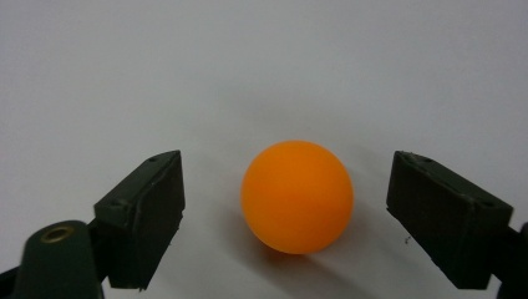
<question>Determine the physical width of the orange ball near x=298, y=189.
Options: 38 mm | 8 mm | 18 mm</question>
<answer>38 mm</answer>
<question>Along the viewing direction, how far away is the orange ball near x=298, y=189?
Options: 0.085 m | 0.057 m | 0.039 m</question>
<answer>0.085 m</answer>
